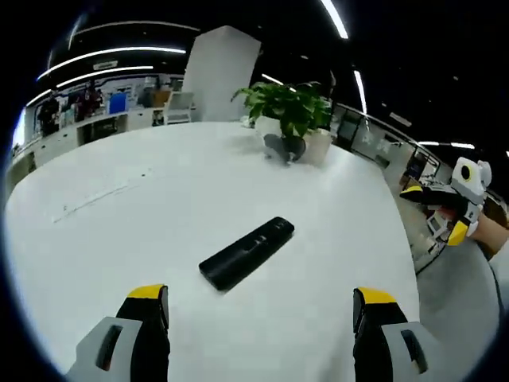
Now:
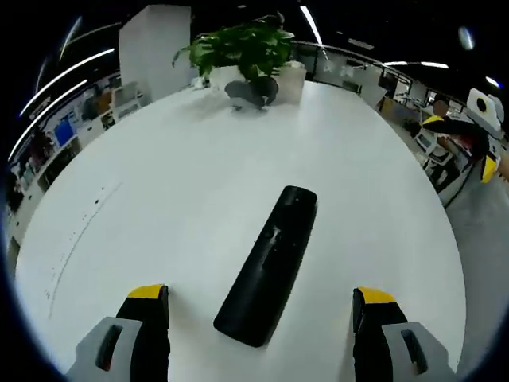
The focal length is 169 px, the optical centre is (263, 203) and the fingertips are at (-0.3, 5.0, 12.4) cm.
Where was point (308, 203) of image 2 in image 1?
[287, 230]
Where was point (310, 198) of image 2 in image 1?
[290, 228]
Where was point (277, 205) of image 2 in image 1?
[267, 224]
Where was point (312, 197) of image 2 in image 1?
[291, 228]
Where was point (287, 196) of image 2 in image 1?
[276, 221]
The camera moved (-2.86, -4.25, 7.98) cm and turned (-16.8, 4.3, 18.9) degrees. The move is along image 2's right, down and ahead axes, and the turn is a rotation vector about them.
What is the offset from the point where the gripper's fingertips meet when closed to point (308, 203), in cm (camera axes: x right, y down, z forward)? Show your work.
In image 1: (287, 230)
Lens distortion: small
With the camera's turn undone = (287, 230) rotated by (16.8, -4.3, -18.9) degrees = (274, 174)
Disparity in x = 274 - 308 = -34 px
Pixels from centre = 274 - 263 = 11 px
Depth = (focal length × move right - pixels from centre × move ahead) / disparity = (169 × (-2.86) - 11 × 7.98) / (-34) = (-483.34 - 87.78) / (-34) = -571.12 / (-34) = 16.8 cm
Right of the camera ≈ 4.7 cm
Down from the camera ≈ -0.1 cm
Offset = (right, down, depth) - fingertips = (4.7, -0.1, 16.8) - (-0.3, 5.0, 12.4) = (5.0, -5.1, 4.4) cm
Is that point where the fingertips would close? no
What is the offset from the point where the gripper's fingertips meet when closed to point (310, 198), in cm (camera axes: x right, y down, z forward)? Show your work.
In image 1: (290, 228)
Lens distortion: small
With the camera's turn undone = (290, 228) rotated by (16.8, -4.3, -18.9) degrees = (276, 171)
Disparity in x = 276 - 310 = -34 px
Pixels from centre = 276 - 263 = 13 px
Depth = (focal length × move right - pixels from centre × move ahead) / disparity = (169 × (-2.86) - 13 × 7.98) / (-34) = (-483.34 - 103.74) / (-34) = -587.08 / (-34) = 17.3 cm
Right of the camera ≈ 5.0 cm
Down from the camera ≈ -0.6 cm
Offset = (right, down, depth) - fingertips = (5.0, -0.6, 17.3) - (-0.3, 5.0, 12.4) = (5.3, -5.6, 4.9) cm
Is that point where the fingertips would close? no
